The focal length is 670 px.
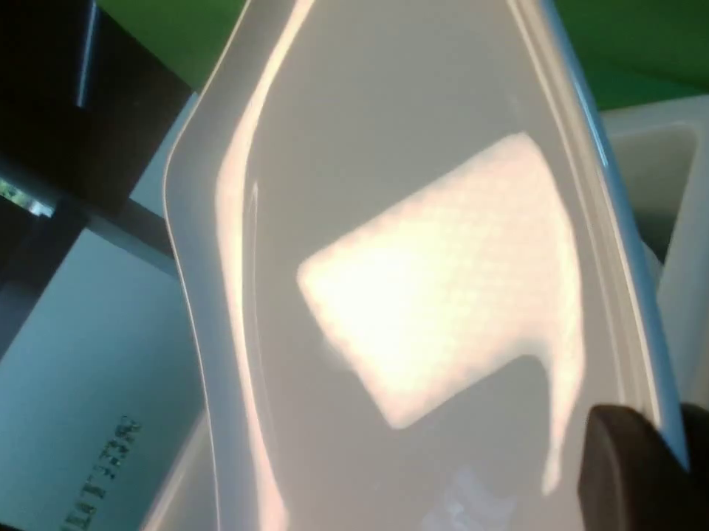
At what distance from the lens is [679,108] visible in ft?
1.165

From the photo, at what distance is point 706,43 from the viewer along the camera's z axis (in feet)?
1.084

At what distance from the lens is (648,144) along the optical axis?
0.371m

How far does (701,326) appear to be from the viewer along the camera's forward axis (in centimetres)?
30.5

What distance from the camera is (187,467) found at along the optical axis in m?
0.550
